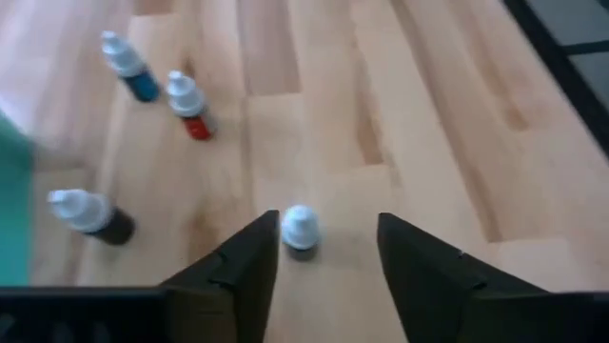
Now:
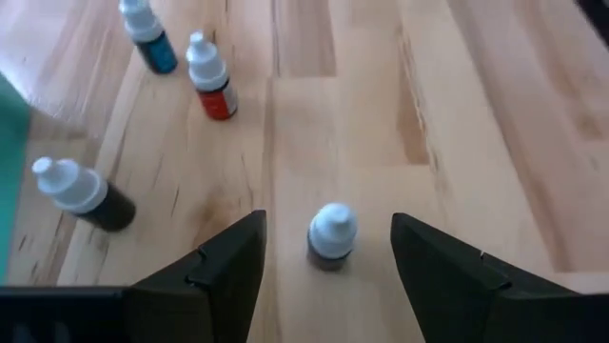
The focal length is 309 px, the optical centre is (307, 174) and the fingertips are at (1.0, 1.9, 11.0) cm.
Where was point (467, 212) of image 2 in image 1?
[417, 202]
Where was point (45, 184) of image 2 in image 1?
[64, 211]
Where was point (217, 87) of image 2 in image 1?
[195, 113]
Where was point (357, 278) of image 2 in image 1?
[327, 266]
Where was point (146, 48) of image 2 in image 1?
[130, 81]
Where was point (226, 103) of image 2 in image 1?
[206, 126]
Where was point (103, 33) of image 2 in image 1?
[88, 70]
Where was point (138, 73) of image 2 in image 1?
[125, 103]
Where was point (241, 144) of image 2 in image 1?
[222, 159]
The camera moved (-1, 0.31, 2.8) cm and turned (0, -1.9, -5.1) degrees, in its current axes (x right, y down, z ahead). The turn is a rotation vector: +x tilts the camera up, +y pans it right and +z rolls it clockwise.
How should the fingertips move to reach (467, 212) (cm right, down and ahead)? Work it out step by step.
Same point in image 1: (417, 202)
Lens distortion: small
Corrected for the turn = (417, 202) rotated by (0, 1.9, 5.1) degrees = (426, 213)
Shift in x = 426 - 467 = -41 px
Pixels from centre = 426 - 307 = 119 px
Depth = (focal length · move right - pixels from centre · move ahead) / shift = (309 · (-1) - 119 · 2.8) / (-41) = (-309 - 333.2) / (-41) = -642.2 / (-41) = 15.7 cm
Right of the camera = (x - centre x) · depth / focal length = (467 - 307) · 15.7 / 309 = 8.1 cm
Down from the camera = (y - centre y) · depth / focal length = (212 - 174) · 15.7 / 309 = 1.9 cm
Offset = (right, down, depth) - fingertips = (8.1, 1.9, 15.7) - (1.0, 1.9, 11.0) = (7.1, 0.0, 4.7) cm
If I closed now, would that point be between the fingertips? no
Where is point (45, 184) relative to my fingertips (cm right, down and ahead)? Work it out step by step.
Same point in image 1: (64, 211)
Lens distortion: small
Corrected for the turn = (64, 211) rotated by (0, 1.9, 5.1) degrees = (78, 189)
Shift in x = 78 - 45 = 33 px
Pixels from centre = 78 - 307 = -229 px
Depth = (focal length · move right - pixels from centre · move ahead) / shift = (309 · (-1) - (-229) · 2.8) / 33 = (-309 - (-641.2)) / 33 = 332.2 / 33 = 10.1 cm
Right of the camera = (x - centre x) · depth / focal length = (45 - 307) · 10.1 / 309 = -8.6 cm
Down from the camera = (y - centre y) · depth / focal length = (184 - 174) · 10.1 / 309 = 0.3 cm
Offset = (right, down, depth) - fingertips = (-8.6, 0.3, 10.1) - (1.0, 1.9, 11.0) = (-9.6, -1.6, -0.9) cm
If I closed now, would that point be between the fingertips? no
